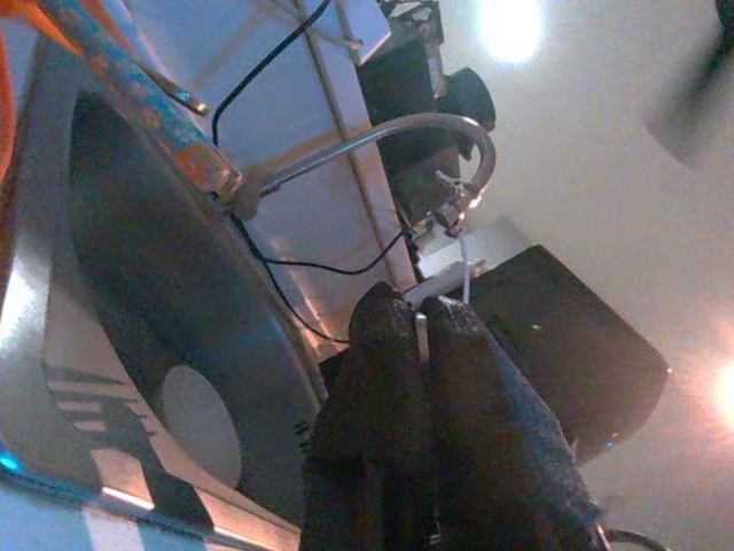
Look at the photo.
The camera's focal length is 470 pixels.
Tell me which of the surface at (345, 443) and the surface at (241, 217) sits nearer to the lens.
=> The surface at (345, 443) is closer to the camera.
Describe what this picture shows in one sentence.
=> A tilted, close-up view from a robot's gripper shows its dark fingers beside a metal sink with a curved tap, with black cables and dark equipment nearby and bright lights above.
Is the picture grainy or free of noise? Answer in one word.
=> Grainy
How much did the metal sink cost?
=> Can't tell from the photo.
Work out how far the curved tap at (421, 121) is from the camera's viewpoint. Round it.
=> Close to 21 inches.
